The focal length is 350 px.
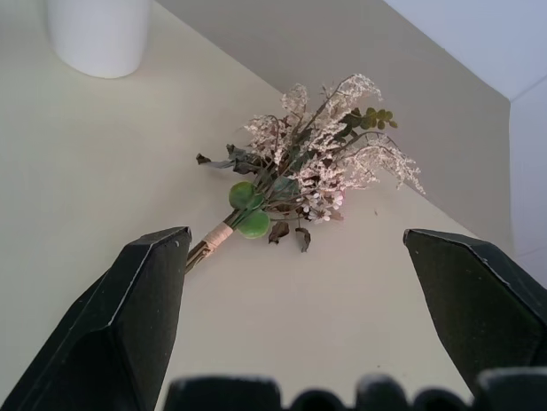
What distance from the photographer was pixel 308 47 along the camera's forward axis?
0.485 metres

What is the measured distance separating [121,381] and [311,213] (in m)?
0.266

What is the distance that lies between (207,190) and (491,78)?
26.40 inches

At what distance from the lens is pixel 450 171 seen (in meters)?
0.513

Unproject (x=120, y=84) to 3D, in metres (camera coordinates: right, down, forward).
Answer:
(-0.138, -0.109, 0.312)

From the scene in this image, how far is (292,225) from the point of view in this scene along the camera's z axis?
1.057 ft

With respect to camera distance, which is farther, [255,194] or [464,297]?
[255,194]

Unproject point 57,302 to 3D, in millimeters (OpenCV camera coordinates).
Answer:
(-134, 60, 215)

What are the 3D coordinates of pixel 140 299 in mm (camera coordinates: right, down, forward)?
(-26, 18, 68)

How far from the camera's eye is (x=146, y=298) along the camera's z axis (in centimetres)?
7.0

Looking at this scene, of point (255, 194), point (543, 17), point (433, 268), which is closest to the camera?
point (433, 268)

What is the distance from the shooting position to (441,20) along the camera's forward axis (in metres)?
0.649

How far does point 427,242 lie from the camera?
0.093 metres

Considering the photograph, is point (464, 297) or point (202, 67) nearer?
point (464, 297)

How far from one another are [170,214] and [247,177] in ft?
0.273

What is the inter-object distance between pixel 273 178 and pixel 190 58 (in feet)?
0.592

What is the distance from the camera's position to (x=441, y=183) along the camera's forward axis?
0.488m

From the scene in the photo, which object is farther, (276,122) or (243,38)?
(243,38)

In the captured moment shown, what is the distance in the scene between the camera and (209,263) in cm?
26.9

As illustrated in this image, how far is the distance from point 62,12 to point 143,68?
0.269 ft

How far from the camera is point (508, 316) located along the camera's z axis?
0.213ft

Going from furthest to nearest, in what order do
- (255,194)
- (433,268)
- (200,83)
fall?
(200,83), (255,194), (433,268)

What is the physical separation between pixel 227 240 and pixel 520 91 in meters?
0.708
